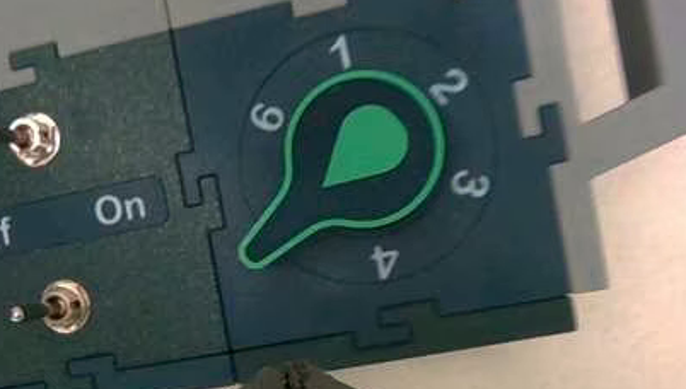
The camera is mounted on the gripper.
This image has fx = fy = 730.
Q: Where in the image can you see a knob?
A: (350, 179)
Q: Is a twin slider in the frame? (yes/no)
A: No
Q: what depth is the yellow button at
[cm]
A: No yellow button in view, so I can't say.
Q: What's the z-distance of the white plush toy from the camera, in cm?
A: I can't tell, because I don't see any white plush toy.
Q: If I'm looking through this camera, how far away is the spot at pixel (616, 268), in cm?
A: 30.0 cm
